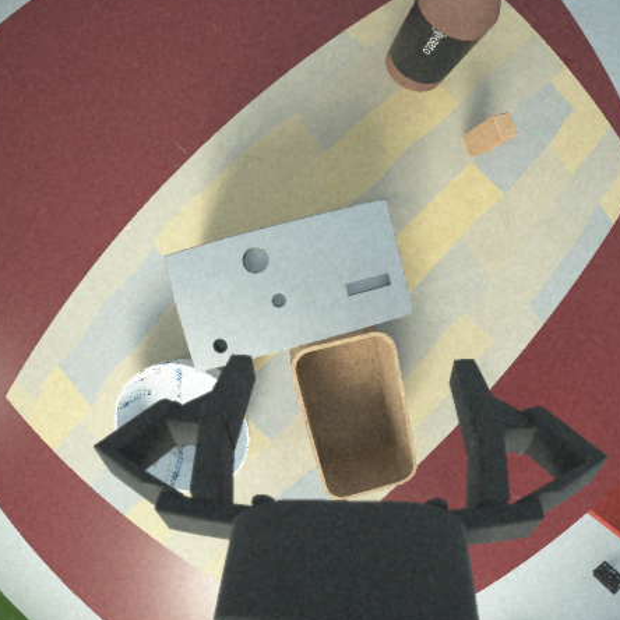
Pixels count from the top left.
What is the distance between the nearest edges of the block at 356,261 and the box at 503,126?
Roughly 0.104 m.
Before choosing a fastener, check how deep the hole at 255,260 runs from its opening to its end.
Roughly 0.011 m.
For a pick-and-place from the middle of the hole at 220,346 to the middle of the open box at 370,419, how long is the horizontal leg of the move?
Roughly 0.091 m.
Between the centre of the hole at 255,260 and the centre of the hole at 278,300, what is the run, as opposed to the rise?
Roughly 0.023 m.
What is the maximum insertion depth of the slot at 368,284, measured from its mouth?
Roughly 0.007 m.
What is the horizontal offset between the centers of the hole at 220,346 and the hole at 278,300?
Roughly 0.038 m.
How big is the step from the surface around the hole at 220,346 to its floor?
Roughly 0.013 m.
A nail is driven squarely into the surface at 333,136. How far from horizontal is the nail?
Roughly 90°.
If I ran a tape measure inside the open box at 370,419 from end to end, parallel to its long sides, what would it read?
Roughly 0.099 m.
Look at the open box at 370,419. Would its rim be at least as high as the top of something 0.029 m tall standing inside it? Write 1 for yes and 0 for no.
1
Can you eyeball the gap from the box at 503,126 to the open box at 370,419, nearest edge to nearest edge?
Roughly 0.152 m.
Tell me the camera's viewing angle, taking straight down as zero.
Roughly 7°.
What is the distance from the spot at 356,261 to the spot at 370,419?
Roughly 0.140 m.
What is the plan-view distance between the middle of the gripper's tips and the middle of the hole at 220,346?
Roughly 0.056 m.
